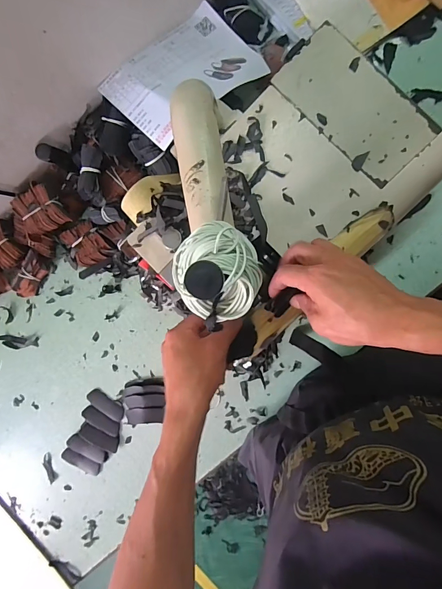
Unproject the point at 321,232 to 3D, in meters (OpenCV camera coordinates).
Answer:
(0.117, -0.073, 0.397)

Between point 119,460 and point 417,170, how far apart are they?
0.616 metres

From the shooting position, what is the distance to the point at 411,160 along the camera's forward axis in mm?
379

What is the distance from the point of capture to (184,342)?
14.28 inches

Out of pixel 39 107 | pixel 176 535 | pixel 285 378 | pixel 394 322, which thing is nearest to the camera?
pixel 394 322

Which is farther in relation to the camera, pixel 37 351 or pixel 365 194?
pixel 37 351

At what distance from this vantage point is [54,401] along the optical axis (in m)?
0.603

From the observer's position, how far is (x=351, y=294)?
0.969 ft

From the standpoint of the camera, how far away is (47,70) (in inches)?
15.67

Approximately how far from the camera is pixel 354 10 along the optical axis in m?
0.479

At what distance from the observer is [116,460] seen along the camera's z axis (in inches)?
23.58

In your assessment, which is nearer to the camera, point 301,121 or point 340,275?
point 340,275

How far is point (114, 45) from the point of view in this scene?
43.5 centimetres

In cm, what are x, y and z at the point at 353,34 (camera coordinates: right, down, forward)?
(19.2, -37.8, 48.2)

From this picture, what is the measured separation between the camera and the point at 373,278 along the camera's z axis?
0.306m

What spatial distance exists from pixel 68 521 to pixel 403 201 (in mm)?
726

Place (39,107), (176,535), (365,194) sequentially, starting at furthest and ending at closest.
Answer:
(39,107) > (365,194) > (176,535)

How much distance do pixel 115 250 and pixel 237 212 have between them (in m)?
0.244

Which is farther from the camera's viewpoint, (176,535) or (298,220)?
(298,220)

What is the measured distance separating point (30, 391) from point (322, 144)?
607mm

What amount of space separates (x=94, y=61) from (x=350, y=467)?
546mm

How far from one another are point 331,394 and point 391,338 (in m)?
0.149

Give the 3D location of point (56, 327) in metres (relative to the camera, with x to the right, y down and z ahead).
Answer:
(-0.283, 0.055, 0.593)
